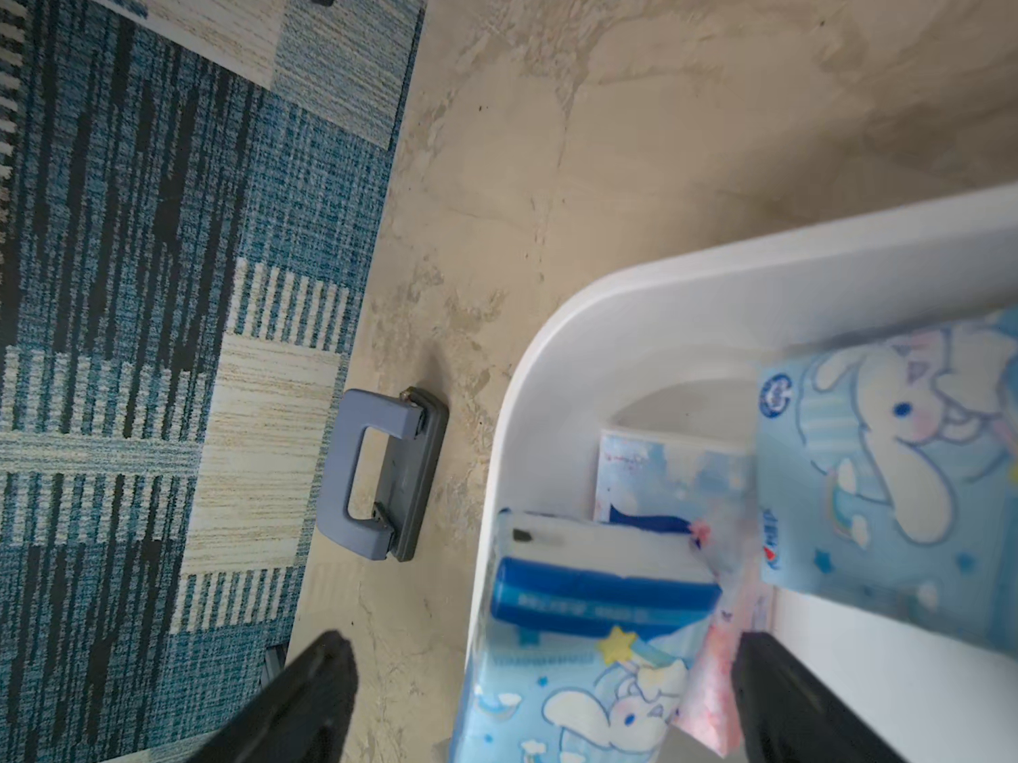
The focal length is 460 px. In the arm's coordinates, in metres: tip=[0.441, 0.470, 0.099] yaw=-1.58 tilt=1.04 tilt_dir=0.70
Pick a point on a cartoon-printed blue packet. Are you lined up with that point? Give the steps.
Cartoon-printed blue packet: at (582, 675)
Spot straight below the gripper: (567, 656)
Offset right in the picture ≈ -0.002 m
Offset up in the picture ≈ -0.005 m
Picture right, in the arm's axes = (cos(yaw), sin(yaw)) = (cos(-1.58), sin(-1.58)) = (-0.009, -1.000)
Picture up, in the arm's axes = (-sin(yaw), cos(yaw)) = (1.000, -0.009)
Move = offset right · picture right + offset up · picture up = -0.002 · (-0.009, -1.000) + (-0.005) · (1.000, -0.009) = (-0.005, 0.002) m
Target = tip + move = (0.441, 0.470) + (-0.005, 0.002) = (0.436, 0.472) m
Length of the move = √((-0.005)² + 0.002²) = 0.005 m
Lined up (within 0.02 m)? 0.005 < 0.02, so yes
